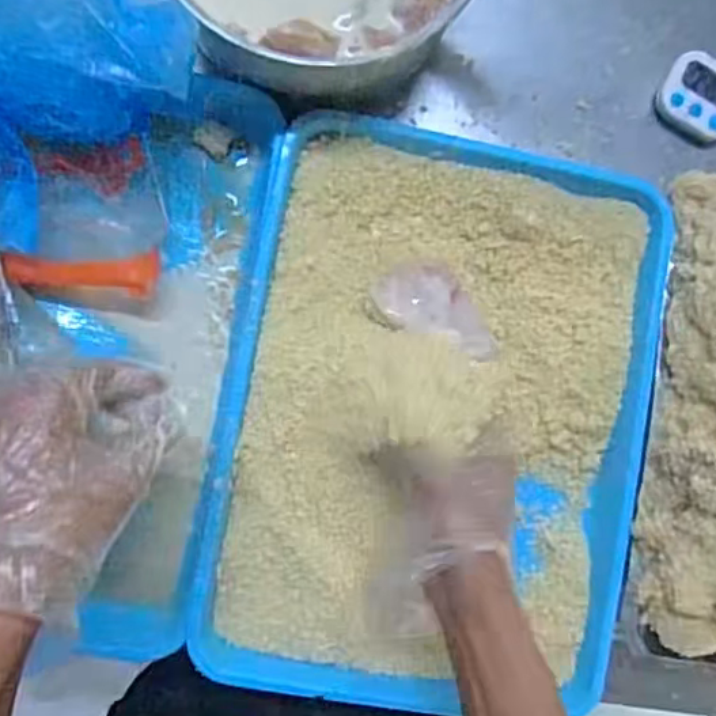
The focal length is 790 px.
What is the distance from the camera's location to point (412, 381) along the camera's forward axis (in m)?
0.538

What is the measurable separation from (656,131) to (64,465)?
1.731 ft

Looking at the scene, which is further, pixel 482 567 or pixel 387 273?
pixel 387 273

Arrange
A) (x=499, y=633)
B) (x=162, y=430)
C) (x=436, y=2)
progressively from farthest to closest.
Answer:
(x=436, y=2) > (x=499, y=633) > (x=162, y=430)

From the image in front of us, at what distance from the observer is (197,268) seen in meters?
0.604

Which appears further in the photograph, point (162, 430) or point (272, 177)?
point (272, 177)

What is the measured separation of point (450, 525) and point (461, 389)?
0.105 metres

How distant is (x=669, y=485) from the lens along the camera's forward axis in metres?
0.567

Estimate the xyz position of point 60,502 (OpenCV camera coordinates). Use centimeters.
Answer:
(-13.5, 6.5, 36.6)

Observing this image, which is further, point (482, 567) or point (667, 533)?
point (667, 533)

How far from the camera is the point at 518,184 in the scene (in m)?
0.597

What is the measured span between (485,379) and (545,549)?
0.149 meters

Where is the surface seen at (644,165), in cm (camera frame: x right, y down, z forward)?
(23.7, -15.9, 64.0)

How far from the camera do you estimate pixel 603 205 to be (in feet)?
1.973

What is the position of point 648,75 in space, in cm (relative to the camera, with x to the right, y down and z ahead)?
(24.9, -24.2, 66.3)

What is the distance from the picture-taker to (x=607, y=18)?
67.7cm

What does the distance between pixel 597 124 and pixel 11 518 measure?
528 millimetres

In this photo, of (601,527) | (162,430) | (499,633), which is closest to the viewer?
(162,430)

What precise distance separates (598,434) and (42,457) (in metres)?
0.409

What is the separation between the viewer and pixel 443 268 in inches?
23.11

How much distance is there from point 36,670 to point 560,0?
95.0cm

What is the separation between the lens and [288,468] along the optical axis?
21.95 inches

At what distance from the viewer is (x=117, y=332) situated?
0.600 m
